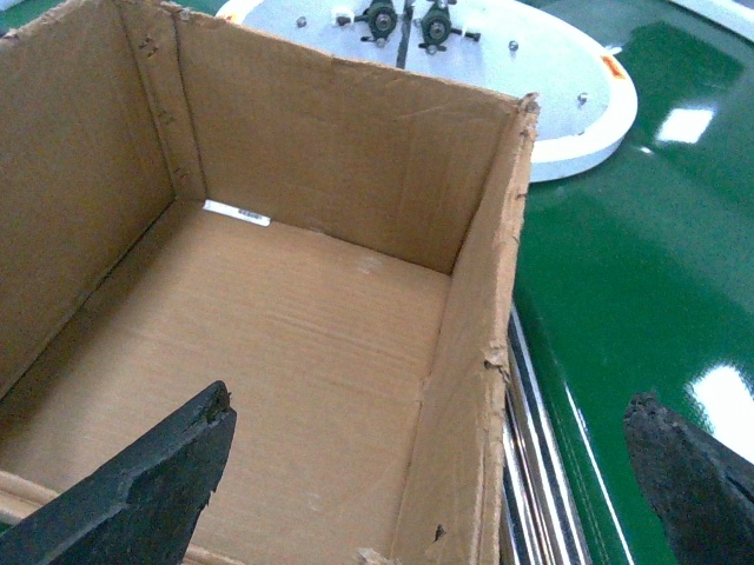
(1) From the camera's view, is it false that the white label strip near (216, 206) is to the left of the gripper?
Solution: no
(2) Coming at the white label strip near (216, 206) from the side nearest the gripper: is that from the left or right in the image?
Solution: right
